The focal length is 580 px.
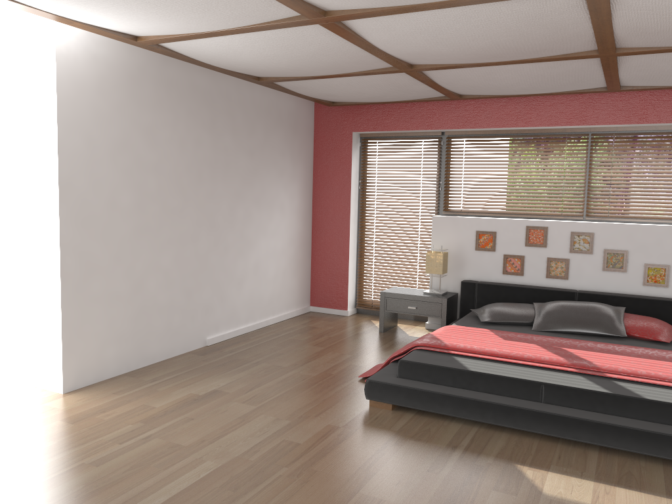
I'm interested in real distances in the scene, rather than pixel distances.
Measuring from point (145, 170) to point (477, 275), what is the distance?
3.36m

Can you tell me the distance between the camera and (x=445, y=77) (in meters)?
4.72

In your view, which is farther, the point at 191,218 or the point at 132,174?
the point at 191,218

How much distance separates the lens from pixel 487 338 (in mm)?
4359

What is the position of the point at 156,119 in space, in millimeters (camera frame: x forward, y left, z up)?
(4556, 1405, 1035)

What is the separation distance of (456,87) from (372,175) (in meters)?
1.86

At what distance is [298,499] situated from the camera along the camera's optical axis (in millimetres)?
2678

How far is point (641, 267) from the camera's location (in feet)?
17.2

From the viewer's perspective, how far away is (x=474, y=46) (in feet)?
11.7

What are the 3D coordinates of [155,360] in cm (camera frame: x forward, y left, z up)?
(473, 146, -88)

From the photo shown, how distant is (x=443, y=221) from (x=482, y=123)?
42.0 inches

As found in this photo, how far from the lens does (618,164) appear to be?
551 centimetres

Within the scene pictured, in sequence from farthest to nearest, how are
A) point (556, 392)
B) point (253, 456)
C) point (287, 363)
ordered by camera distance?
point (287, 363) > point (556, 392) > point (253, 456)

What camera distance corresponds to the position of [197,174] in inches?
198

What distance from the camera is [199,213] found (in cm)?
509

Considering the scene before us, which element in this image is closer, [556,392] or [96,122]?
[556,392]

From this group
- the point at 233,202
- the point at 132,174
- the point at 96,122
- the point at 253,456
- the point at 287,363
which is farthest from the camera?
the point at 233,202

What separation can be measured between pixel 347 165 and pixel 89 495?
15.2 feet

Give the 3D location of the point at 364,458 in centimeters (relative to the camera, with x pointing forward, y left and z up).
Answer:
(311, -15, -110)

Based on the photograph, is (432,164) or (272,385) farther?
(432,164)

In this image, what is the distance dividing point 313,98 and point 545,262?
2.81m

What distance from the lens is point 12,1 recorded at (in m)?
3.05

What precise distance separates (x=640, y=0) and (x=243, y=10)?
1.97 m
